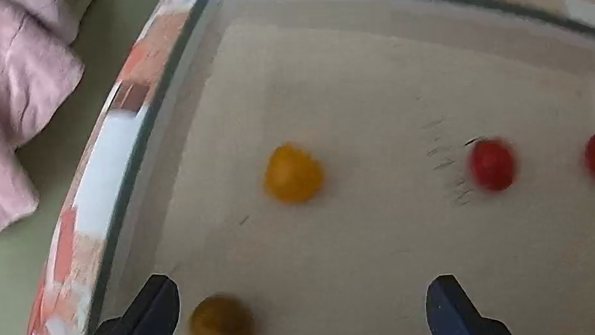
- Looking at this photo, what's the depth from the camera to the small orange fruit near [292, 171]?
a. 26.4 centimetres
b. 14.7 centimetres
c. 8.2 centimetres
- b.
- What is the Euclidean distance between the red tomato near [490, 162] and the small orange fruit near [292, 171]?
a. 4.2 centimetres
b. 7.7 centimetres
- b.
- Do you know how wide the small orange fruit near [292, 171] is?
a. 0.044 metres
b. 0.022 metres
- b.
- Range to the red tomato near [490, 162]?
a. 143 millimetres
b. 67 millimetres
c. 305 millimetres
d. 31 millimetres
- a.
